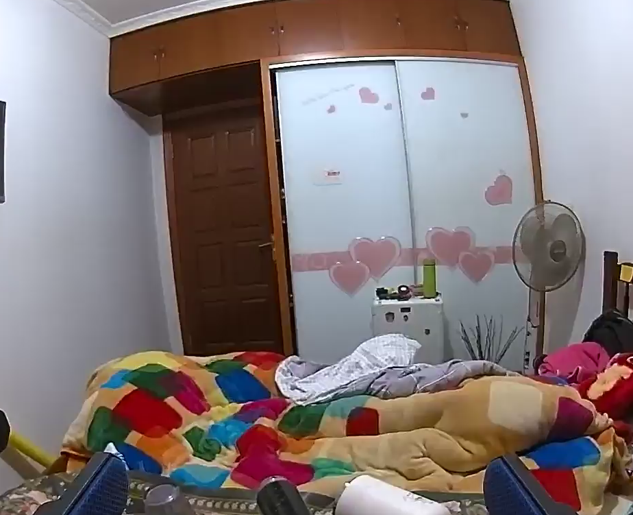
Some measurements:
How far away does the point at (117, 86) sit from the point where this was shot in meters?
roughly 2.4 m
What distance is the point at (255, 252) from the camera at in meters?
roughly 3.0 m
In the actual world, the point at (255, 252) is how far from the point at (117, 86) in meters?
roughly 1.5 m
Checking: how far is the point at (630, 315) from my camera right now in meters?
roughly 1.3 m
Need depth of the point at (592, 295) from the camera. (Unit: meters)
roughly 1.7 m
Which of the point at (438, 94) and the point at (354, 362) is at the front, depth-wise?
the point at (354, 362)
